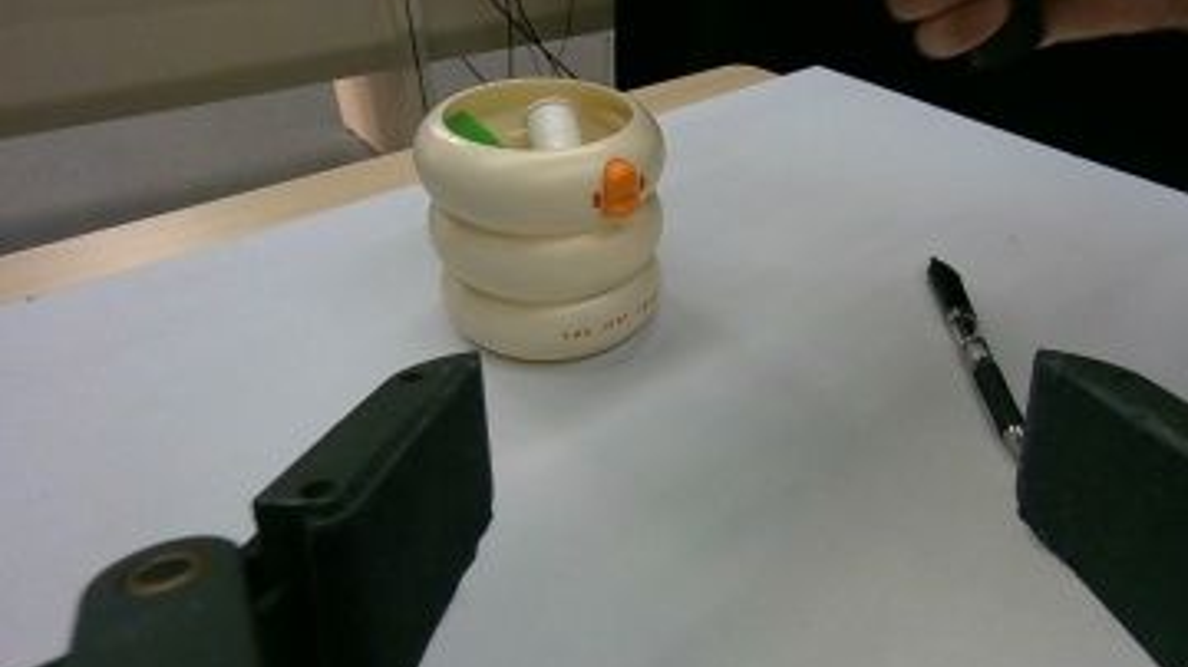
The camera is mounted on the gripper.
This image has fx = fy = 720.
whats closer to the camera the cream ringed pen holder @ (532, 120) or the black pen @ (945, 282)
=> the cream ringed pen holder
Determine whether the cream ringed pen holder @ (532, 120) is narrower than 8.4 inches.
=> yes
